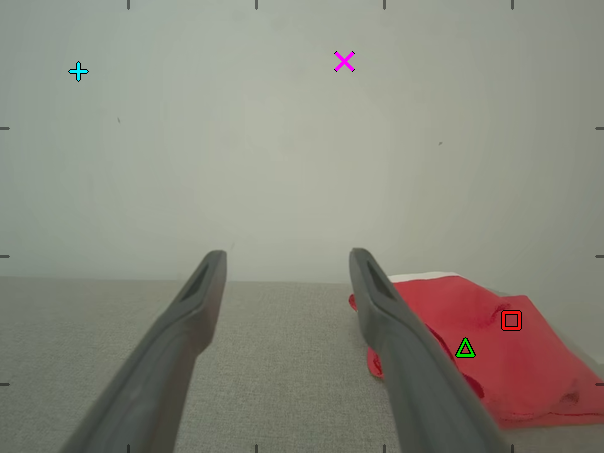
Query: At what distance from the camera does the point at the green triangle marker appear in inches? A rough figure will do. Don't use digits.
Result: Eleven inches
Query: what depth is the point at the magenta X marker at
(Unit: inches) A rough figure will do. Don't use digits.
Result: Twenty-one inches
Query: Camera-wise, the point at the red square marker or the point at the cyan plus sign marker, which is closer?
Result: The point at the red square marker
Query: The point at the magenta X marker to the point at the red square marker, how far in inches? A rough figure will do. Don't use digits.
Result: Eighteen inches
